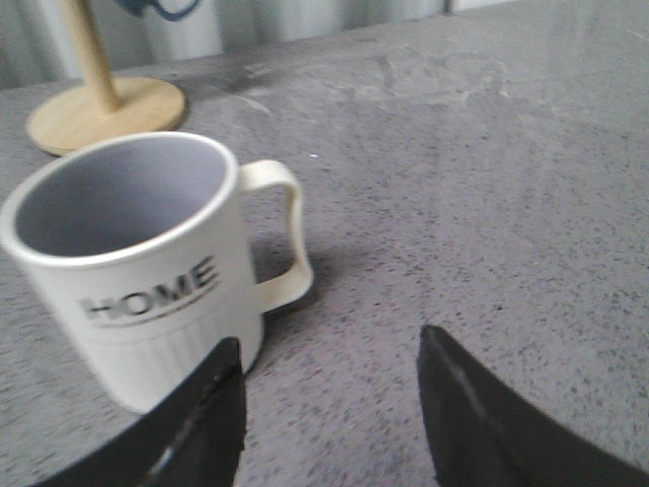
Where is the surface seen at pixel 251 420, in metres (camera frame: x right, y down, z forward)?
(-0.031, 0.076, 0.203)

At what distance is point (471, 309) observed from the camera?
0.238 m

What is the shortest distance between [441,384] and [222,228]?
3.82 inches

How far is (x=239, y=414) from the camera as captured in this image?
10.8cm

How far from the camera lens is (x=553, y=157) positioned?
0.331 metres

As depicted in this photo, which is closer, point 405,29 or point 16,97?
point 16,97

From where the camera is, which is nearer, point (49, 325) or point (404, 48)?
point (49, 325)

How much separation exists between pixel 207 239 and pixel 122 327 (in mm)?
41

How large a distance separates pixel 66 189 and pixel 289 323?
113mm

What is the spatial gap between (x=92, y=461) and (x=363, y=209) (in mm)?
247

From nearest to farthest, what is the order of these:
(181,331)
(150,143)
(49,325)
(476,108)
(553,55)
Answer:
(181,331), (150,143), (49,325), (476,108), (553,55)

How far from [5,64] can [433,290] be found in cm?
51.1

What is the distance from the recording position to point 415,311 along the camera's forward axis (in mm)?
240

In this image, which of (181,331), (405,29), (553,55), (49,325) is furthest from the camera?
(405,29)

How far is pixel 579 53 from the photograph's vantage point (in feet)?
1.497

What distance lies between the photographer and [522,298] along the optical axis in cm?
24.1

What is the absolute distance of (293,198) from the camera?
0.210 meters

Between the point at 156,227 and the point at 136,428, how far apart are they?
0.489ft

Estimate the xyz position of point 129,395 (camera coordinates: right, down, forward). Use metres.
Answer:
(-0.079, 0.064, 0.197)

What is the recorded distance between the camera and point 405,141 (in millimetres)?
363

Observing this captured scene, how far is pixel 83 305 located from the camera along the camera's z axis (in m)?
0.161

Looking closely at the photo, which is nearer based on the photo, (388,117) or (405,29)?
(388,117)

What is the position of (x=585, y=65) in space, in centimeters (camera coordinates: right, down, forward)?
(22.2, -14.5, 43.4)
